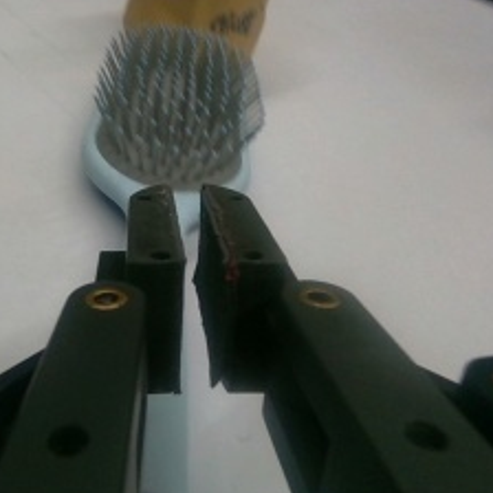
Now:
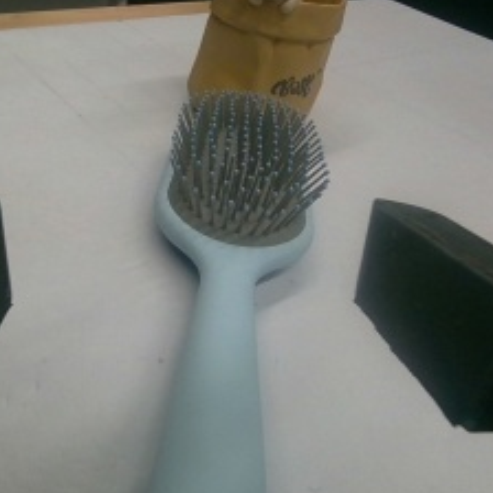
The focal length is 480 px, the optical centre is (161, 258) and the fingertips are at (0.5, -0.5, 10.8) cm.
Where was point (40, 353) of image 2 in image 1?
out of view
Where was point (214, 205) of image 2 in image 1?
[143, 148]
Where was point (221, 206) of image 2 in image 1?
[150, 149]
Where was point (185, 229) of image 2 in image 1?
[113, 175]
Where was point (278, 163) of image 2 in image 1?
[211, 103]
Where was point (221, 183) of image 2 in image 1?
[149, 124]
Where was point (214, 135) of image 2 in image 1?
[145, 74]
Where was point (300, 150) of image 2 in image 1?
[236, 90]
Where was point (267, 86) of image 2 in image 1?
[205, 22]
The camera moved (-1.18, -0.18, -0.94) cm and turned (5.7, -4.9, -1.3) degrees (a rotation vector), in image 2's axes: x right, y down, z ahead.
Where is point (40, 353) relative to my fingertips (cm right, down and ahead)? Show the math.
Same point in image 1: out of view, so can't triangulate
Depth by eye ≈ 16.3 cm
Right of the camera = (x - centre x) · depth / focal length = (40 - 161) · 16.3 / 480 = -4.1 cm
Down from the camera = (y - centre y) · depth / focal length = (353 - 258) · 16.3 / 480 = 3.2 cm
Offset = (right, down, depth) - fingertips = (-4.1, 3.2, 16.3) - (0.5, -0.5, 10.8) = (-4.6, 3.7, 5.5) cm
Between the fingers? no
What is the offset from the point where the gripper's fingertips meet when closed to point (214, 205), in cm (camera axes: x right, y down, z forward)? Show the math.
Same point in image 1: (143, 148)
Lens distortion: small
Without the rotation = (143, 148) rotated by (-5.7, 4.9, 1.3) degrees = (186, 197)
Disparity in x = 186 - 214 = -28 px
Pixels from centre = 186 - 161 = 25 px
Depth = (focal length · move right - pixels from centre · move ahead) / disparity = (480 · (-1.18) - 25 · (-0.94)) / (-28) = (-566.4 - (-23.5)) / (-28) = -542.9 / (-28) = 19.4 cm
Right of the camera = (x - centre x) · depth / focal length = (214 - 161) · 19.4 / 480 = 2.1 cm
Down from the camera = (y - centre y) · depth / focal length = (205 - 258) · 19.4 / 480 = -2.1 cm
Offset = (right, down, depth) - fingertips = (2.1, -2.1, 19.4) - (0.5, -0.5, 10.8) = (1.6, -1.6, 8.6) cm
Between the fingers? no
